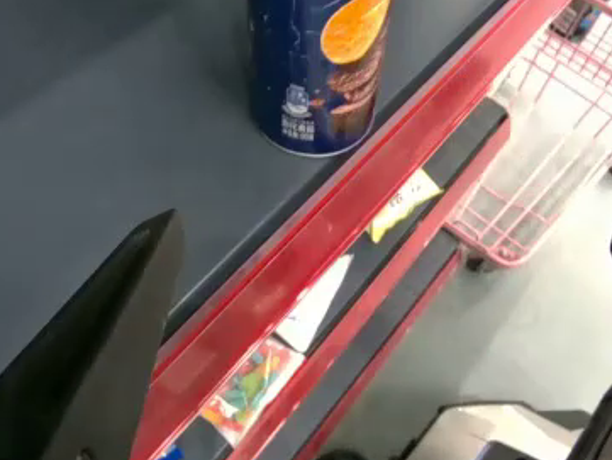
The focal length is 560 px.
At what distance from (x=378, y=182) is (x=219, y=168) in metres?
0.088

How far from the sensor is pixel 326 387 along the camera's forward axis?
106.3cm

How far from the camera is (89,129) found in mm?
299

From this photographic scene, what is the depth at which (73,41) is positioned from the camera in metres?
0.328

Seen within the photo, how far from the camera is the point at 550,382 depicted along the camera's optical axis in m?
1.226

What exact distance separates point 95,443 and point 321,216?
0.681 feet

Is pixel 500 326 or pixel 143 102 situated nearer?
pixel 143 102

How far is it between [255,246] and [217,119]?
0.079 m

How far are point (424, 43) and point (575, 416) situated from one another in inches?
35.92

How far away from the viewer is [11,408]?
7.8 centimetres

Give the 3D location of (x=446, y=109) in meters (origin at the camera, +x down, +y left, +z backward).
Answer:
(-0.074, -0.087, -0.339)

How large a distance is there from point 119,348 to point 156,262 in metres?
0.023

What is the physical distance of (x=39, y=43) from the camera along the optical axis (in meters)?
0.328

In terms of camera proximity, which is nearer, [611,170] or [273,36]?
[273,36]

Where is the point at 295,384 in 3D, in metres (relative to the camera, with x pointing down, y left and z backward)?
(0.184, 0.011, -0.659)

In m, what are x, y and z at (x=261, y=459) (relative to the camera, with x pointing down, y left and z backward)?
(0.410, 0.077, -0.988)

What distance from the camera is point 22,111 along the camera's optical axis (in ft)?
0.998

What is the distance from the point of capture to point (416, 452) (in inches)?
35.92

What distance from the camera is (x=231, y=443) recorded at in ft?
1.991

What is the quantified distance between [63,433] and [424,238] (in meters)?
0.751

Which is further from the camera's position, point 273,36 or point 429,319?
point 429,319

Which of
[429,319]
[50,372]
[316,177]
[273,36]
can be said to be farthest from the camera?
[429,319]

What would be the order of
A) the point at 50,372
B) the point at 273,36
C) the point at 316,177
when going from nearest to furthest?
1. the point at 50,372
2. the point at 273,36
3. the point at 316,177
